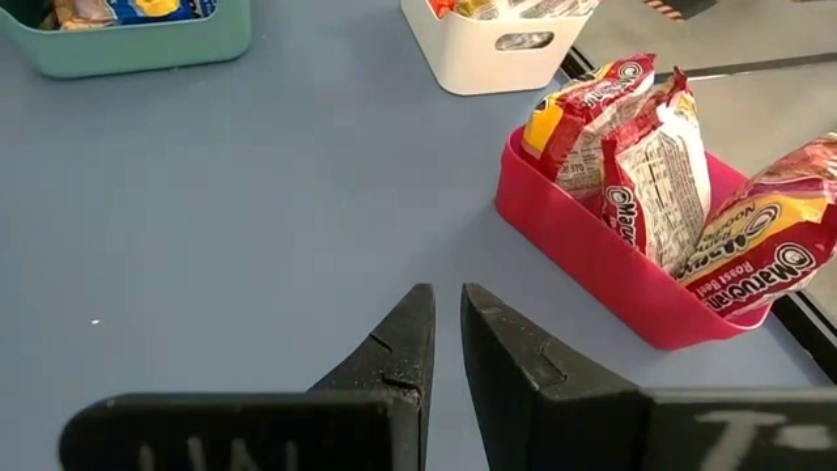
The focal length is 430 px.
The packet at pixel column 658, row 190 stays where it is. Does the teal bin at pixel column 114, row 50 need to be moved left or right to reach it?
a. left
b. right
b
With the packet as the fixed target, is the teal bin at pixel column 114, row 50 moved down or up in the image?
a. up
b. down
b
